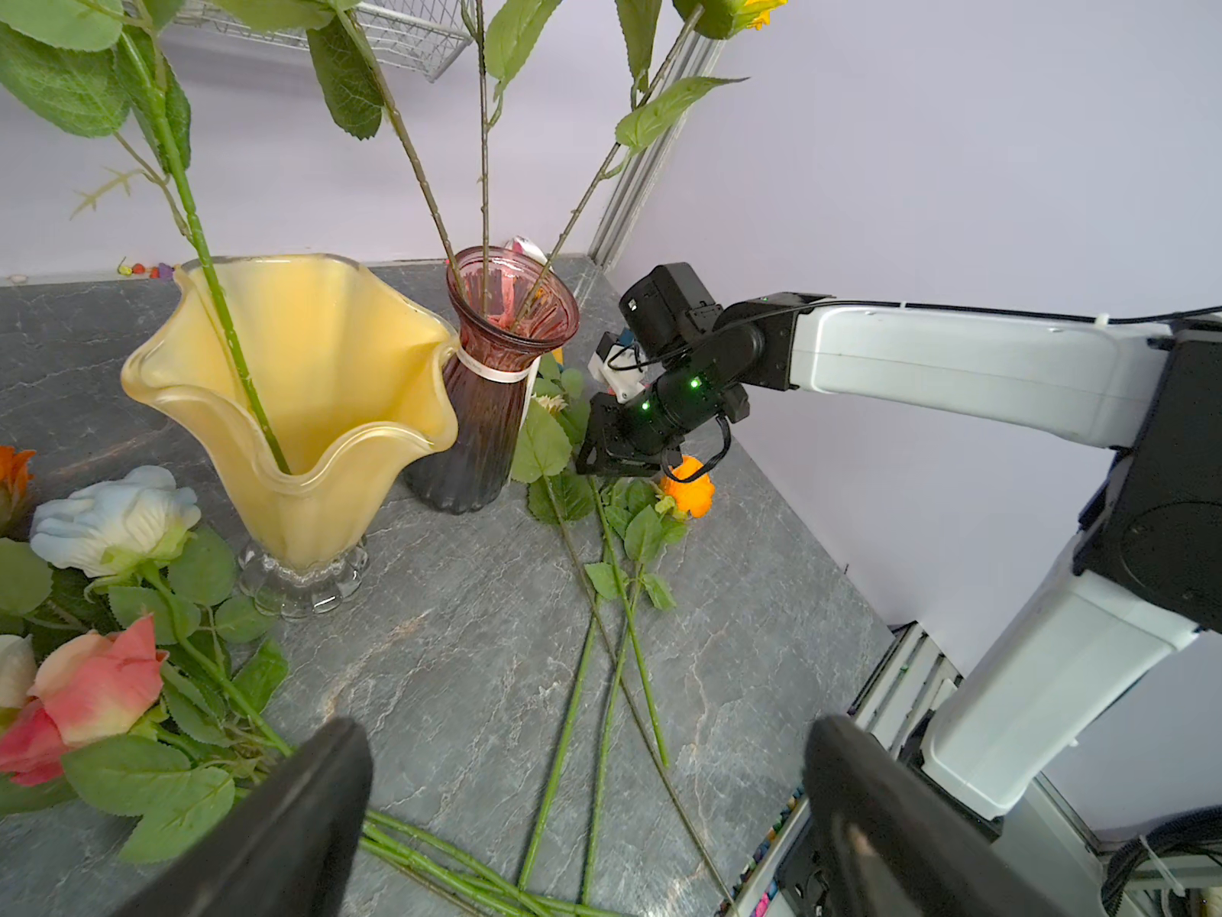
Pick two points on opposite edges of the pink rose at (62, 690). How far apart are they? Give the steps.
Real span ≈ 4.8 cm
Edge pixels: (43, 662), (96, 740)
Apparent span = √((96 − 43)² + (740 − 662)²) = 94 px
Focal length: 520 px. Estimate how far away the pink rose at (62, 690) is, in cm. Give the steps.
Distance from the camera = focal length × real span / apparent span = 520 × 4.8 / 94 = 26.6 cm
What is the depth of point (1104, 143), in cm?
46.1
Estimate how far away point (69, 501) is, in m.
0.318
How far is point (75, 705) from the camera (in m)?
0.272
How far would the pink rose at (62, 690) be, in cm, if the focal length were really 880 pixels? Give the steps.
Distance from the camera = focal length × real span / apparent span = 880 × 4.8 / 94 = 44.9 cm
